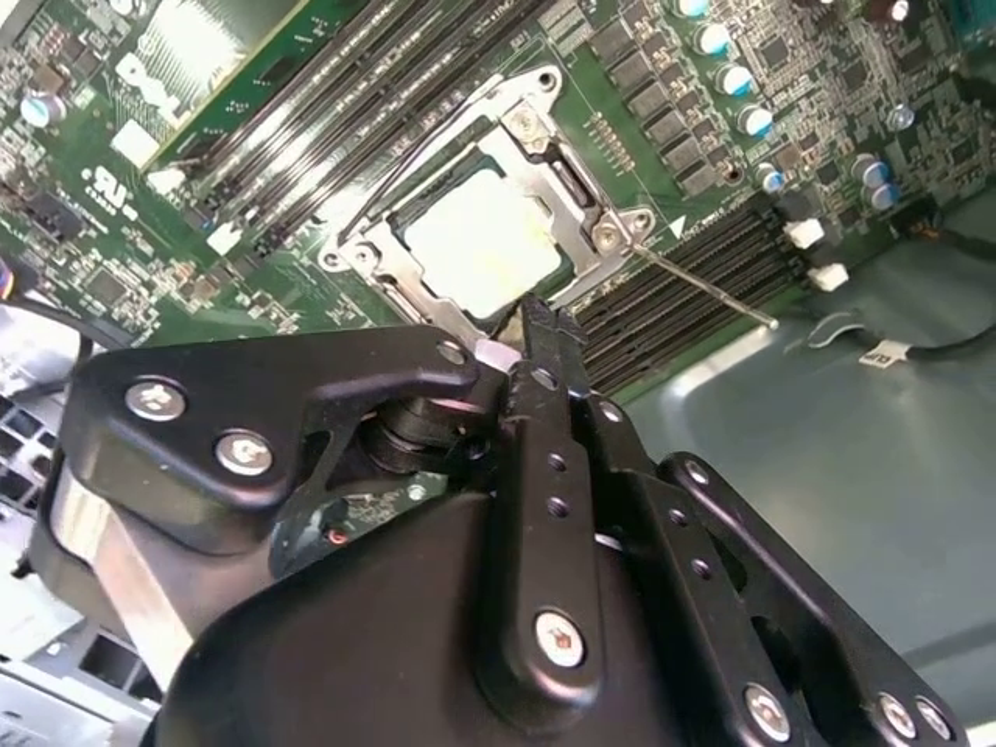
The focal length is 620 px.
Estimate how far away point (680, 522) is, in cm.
9.3
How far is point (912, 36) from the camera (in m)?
0.18
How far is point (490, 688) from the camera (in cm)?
6.0
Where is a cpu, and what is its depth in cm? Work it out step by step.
Pixel: (481, 241)
Opposite edges: (429, 284), (538, 206)
Span in the image = sqrt((538 - 429)^2 + (284 - 206)^2) = 134 px
Real span ≈ 4.6 cm
Depth = focal length * real span / span in the image = 620 * 4.6 / 134 = 21.3 cm
